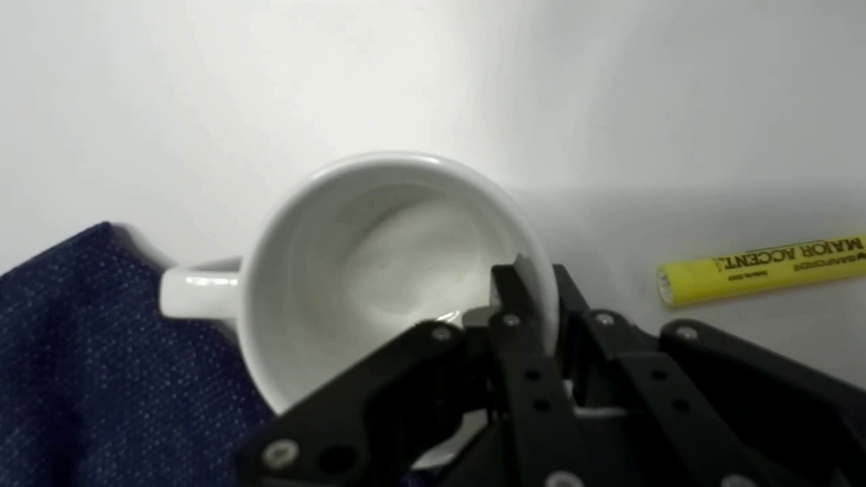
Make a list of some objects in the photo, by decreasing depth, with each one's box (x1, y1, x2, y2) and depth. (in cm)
- yellow highlighter: [657, 235, 866, 306], 21.0 cm
- dark blue cloth: [0, 223, 272, 487], 21.0 cm

